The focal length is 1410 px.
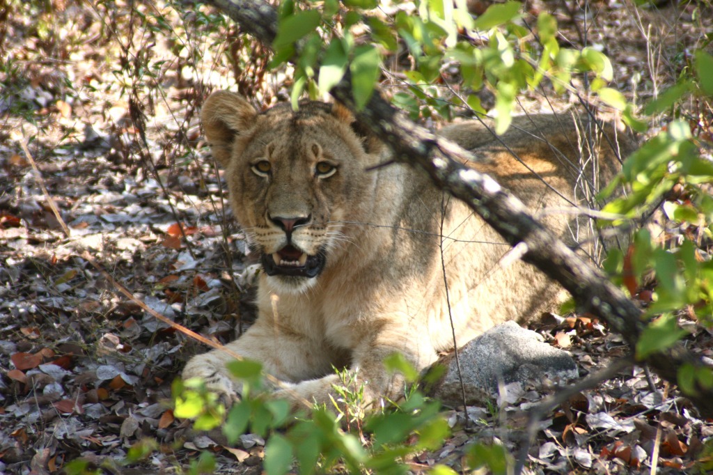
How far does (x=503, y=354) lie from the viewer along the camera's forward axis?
8.57 m

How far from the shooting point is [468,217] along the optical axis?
984 centimetres

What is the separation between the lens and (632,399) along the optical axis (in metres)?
7.95

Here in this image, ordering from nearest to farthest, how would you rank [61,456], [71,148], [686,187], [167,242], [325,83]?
[325,83], [686,187], [61,456], [167,242], [71,148]

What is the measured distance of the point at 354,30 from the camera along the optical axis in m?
11.3

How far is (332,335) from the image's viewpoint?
955 centimetres

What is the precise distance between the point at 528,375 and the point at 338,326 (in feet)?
5.09

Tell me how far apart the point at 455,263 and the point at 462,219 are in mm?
331

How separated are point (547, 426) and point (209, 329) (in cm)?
406

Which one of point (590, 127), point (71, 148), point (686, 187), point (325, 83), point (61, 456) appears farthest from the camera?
point (71, 148)

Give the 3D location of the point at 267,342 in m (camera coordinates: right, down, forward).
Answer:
(-0.62, 0.73, 9.82)

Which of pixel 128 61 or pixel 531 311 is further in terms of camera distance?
pixel 128 61

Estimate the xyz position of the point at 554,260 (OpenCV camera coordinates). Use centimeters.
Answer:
(75, 9, 533)

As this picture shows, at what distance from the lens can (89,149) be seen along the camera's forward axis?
1675 centimetres

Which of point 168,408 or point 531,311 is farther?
point 531,311

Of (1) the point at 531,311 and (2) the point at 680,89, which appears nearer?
(2) the point at 680,89

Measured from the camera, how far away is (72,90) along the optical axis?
17.6 metres

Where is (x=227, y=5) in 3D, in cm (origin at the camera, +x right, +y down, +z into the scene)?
(-58, -104, 633)

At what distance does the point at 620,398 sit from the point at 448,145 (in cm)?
281

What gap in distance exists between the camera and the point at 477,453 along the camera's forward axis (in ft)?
12.7

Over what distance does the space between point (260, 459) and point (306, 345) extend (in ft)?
6.60

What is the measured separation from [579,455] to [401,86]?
407 cm

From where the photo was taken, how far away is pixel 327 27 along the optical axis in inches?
238
